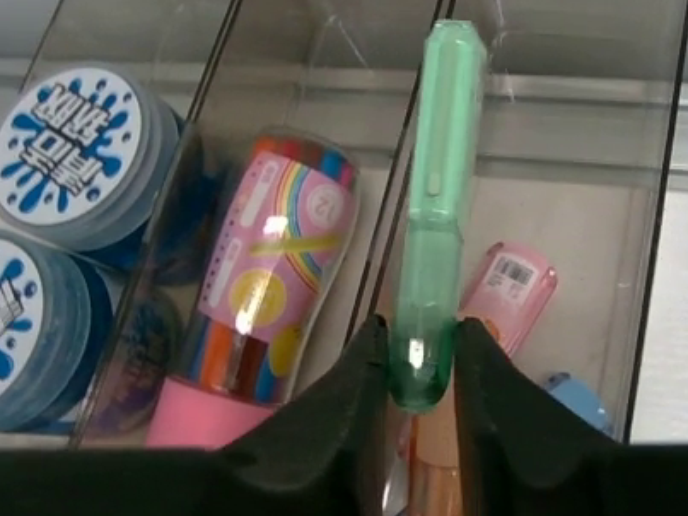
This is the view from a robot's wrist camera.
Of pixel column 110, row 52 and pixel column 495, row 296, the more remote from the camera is pixel column 110, row 52.
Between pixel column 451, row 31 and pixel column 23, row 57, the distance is 35 cm.
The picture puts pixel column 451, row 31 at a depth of 14 cm.
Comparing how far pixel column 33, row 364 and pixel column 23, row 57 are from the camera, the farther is pixel column 23, row 57.
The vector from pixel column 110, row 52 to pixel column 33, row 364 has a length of 14 cm.
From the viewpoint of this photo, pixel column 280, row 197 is 23 cm away.
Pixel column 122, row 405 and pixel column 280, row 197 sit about 9 cm from each other.
